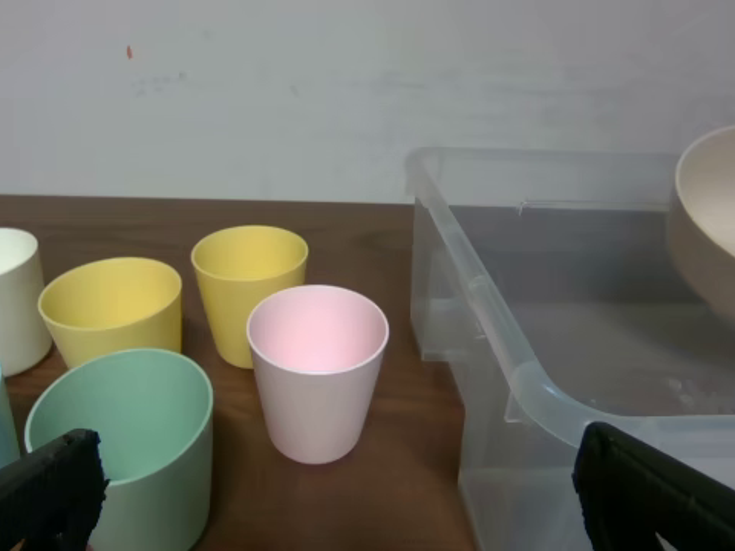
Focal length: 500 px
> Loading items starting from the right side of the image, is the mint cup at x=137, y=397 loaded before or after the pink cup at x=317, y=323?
after
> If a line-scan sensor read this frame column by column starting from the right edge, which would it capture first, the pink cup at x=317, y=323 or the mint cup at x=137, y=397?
the pink cup
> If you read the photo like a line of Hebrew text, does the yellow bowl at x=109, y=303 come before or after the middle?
after
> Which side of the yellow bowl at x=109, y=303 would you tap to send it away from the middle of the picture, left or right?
right
